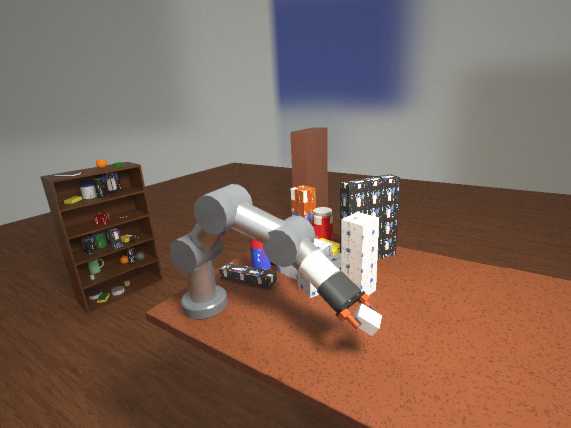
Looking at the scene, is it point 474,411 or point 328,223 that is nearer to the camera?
point 474,411

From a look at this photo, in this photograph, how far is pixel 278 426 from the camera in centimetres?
145.3

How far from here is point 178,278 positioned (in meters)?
2.701

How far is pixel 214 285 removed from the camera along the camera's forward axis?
91.5 centimetres

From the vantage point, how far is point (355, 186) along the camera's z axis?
40.29 inches

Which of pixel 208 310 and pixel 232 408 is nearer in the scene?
pixel 208 310

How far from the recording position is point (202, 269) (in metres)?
0.871

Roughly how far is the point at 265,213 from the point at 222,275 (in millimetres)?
384

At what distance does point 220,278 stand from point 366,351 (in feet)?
1.727

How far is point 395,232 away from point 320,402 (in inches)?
26.33

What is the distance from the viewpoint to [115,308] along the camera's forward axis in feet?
7.755

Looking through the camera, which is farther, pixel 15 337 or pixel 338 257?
pixel 15 337

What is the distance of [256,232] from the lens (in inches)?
30.22

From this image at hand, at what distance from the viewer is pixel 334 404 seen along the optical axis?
2.048 feet

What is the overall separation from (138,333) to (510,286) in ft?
6.618

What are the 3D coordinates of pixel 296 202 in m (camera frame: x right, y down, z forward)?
(0.047, -0.044, 1.338)

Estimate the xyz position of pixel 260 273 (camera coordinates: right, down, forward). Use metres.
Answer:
(-0.077, 0.187, 1.029)
